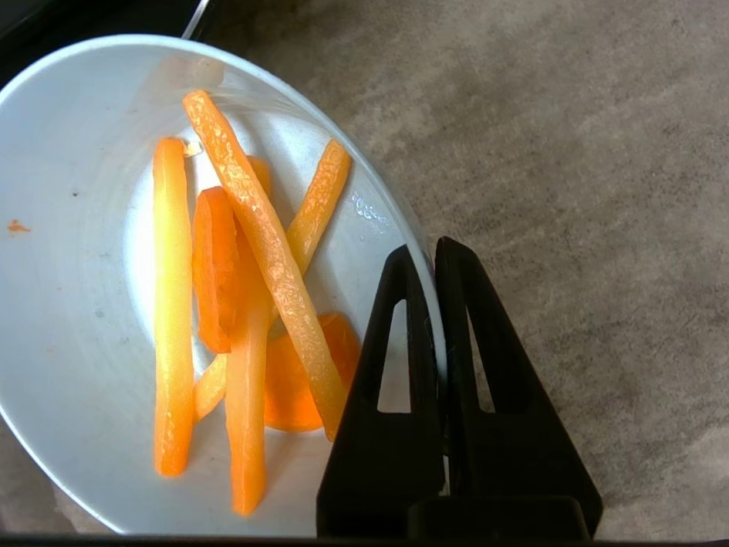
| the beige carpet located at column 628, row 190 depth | 65.3 centimeters |
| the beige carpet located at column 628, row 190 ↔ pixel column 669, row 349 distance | 22.8 centimeters |
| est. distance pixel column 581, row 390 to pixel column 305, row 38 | 66.1 centimeters |
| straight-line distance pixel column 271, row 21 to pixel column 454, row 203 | 39.5 centimeters |
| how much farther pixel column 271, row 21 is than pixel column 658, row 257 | 10.9 centimeters |
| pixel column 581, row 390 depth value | 70.0 centimeters |
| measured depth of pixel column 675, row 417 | 67.3 centimeters |
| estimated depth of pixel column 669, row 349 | 66.3 centimeters |
